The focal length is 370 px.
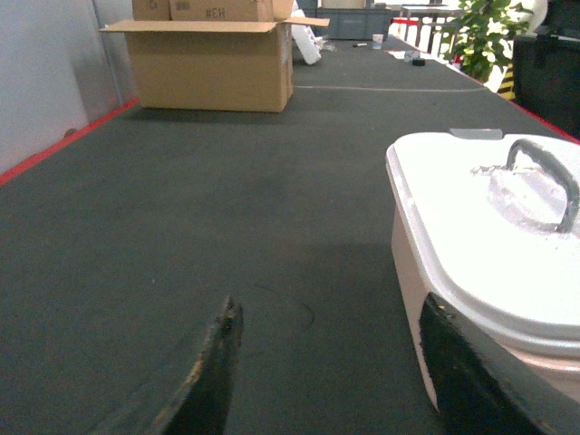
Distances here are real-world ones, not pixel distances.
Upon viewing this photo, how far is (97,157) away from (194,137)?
0.747 ft

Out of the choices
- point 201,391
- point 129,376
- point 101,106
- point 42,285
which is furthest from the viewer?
point 101,106

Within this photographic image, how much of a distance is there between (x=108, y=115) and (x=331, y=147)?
2.237 feet

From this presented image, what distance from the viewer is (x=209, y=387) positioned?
3.01 inches

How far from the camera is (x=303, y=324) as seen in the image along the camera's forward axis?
413 mm

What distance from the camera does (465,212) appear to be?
306mm

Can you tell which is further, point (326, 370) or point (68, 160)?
point (68, 160)

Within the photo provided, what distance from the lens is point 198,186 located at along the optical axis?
708 millimetres

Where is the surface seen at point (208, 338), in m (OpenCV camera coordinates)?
(-0.019, 0.025, 0.081)

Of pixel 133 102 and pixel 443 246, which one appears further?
pixel 133 102

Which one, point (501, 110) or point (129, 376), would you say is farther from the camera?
point (501, 110)

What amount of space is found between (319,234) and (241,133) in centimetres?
49.0

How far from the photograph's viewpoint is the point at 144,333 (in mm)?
405

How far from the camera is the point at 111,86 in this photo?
3.663ft

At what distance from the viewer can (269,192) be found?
26.97 inches

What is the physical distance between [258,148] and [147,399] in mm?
836

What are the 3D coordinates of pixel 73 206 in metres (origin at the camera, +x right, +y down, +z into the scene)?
(-0.390, -0.036, 0.644)

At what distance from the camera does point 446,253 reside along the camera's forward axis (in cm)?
25.9

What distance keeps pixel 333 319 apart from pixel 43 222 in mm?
505

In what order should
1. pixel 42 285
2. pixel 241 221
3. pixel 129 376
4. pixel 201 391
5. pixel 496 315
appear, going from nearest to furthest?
1. pixel 201 391
2. pixel 496 315
3. pixel 129 376
4. pixel 42 285
5. pixel 241 221

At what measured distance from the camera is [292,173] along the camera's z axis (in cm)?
75.6

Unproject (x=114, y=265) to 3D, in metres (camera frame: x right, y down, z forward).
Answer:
(-0.249, 0.055, 0.504)

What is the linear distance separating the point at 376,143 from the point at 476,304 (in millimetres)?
726
